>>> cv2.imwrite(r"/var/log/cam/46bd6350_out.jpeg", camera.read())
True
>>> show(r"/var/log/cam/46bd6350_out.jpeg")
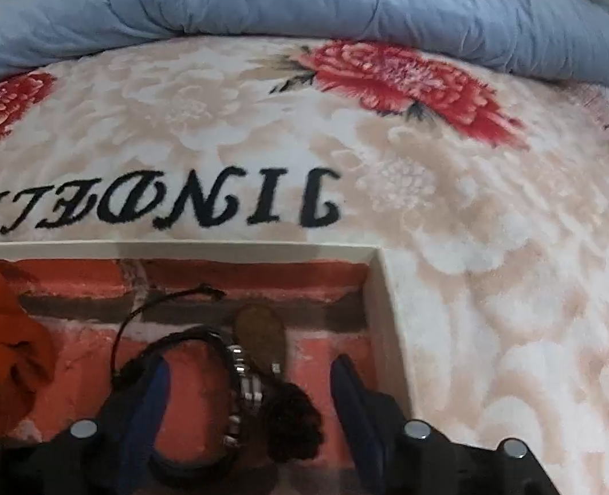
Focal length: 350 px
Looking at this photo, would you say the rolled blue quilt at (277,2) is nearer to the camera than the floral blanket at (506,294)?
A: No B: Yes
A
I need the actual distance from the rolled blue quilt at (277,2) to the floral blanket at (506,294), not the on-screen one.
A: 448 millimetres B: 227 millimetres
A
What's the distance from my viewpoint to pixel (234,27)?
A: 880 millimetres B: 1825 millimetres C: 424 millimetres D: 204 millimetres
C
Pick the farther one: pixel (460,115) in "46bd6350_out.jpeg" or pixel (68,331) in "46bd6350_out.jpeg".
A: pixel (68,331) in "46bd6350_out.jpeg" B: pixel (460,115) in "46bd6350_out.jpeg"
B
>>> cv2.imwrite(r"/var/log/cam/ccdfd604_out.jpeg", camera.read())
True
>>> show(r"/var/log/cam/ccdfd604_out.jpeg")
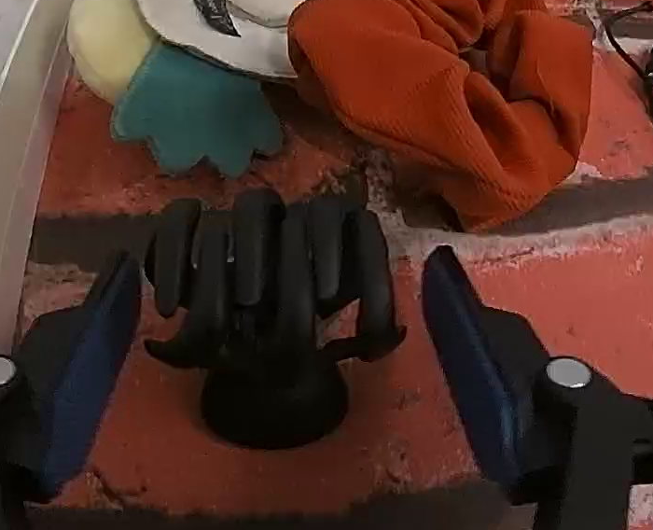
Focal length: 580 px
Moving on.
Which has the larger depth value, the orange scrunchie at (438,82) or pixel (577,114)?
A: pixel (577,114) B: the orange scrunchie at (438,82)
A
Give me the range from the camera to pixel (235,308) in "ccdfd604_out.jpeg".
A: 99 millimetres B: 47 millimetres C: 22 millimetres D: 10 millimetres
A
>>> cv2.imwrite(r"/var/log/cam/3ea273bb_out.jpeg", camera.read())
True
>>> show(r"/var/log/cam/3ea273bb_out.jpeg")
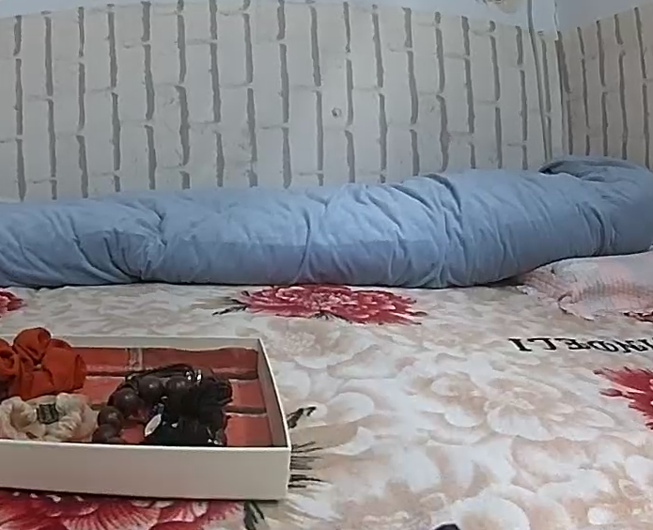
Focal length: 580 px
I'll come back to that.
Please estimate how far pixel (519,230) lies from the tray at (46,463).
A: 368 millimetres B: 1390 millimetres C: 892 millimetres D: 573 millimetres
C
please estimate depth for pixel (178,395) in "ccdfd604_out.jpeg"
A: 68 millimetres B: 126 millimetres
B
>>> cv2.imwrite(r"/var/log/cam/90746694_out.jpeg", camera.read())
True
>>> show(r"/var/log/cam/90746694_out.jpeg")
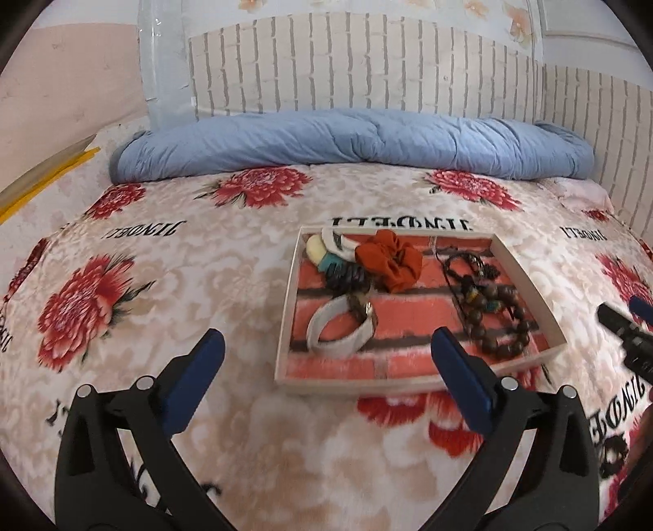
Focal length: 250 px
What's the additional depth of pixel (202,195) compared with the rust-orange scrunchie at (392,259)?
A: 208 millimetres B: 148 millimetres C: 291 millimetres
C
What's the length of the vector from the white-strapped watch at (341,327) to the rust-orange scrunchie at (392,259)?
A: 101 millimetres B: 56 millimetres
A
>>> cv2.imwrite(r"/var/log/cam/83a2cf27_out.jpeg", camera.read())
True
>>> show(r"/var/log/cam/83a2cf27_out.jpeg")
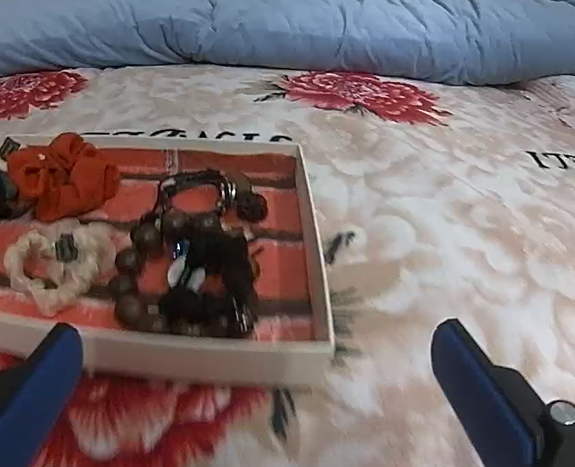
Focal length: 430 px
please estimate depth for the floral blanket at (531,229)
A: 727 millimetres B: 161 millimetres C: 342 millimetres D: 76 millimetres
C
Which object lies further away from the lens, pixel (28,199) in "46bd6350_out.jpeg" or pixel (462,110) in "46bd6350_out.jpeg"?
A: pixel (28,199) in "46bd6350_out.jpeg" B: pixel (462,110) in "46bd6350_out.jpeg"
B
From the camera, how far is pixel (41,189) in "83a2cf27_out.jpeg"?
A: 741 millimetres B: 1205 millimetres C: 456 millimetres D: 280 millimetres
D
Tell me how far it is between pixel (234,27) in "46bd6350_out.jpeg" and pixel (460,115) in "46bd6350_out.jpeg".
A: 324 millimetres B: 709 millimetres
A
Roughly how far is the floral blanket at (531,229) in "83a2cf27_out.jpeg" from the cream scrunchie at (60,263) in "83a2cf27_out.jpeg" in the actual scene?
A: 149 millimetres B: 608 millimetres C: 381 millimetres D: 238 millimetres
C
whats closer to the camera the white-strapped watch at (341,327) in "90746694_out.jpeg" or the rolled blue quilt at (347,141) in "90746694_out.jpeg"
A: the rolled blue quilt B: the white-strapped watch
B
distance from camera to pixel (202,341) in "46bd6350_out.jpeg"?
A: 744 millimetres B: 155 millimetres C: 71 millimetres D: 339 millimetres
B
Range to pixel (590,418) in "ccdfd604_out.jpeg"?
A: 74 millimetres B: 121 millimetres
A
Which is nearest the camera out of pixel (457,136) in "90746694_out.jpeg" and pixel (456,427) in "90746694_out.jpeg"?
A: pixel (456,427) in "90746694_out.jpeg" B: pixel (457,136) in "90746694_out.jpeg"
A
